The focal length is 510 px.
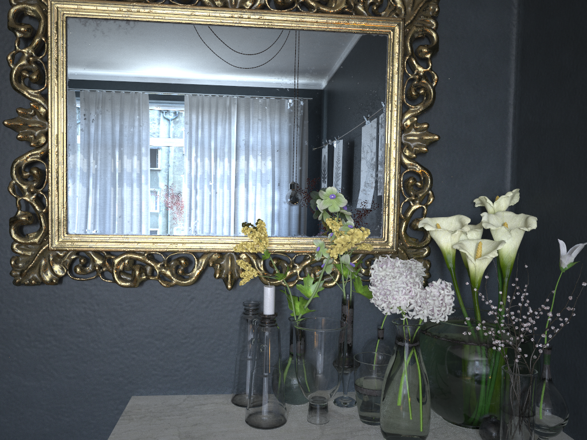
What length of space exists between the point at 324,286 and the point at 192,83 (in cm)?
61

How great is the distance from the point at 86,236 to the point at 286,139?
0.55 meters

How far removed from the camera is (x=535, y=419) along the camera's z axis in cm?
101

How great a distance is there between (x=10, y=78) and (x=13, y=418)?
2.73 feet

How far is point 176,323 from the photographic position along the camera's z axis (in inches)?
51.1

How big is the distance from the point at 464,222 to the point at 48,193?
3.24 feet

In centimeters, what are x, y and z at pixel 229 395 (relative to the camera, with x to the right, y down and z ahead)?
(-17, 43, 132)

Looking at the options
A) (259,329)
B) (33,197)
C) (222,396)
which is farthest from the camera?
(222,396)

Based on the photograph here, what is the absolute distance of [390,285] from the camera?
926 mm

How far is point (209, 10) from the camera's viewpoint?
1.23 metres

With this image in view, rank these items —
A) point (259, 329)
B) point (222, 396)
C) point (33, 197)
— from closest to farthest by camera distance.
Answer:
1. point (259, 329)
2. point (33, 197)
3. point (222, 396)

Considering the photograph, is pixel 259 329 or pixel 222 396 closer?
pixel 259 329

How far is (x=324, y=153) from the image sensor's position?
129cm

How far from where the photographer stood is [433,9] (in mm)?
1295

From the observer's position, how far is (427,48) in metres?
1.28

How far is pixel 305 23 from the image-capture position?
126 centimetres

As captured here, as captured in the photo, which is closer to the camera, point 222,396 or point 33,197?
point 33,197

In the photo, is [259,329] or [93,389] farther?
[93,389]

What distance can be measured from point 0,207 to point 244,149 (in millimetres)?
611

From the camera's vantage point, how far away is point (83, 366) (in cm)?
128

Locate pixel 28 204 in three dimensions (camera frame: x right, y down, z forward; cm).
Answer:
(-65, -6, 125)

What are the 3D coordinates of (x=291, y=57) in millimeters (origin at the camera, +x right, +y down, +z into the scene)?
(-5, -429, 1274)

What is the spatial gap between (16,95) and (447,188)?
111 cm
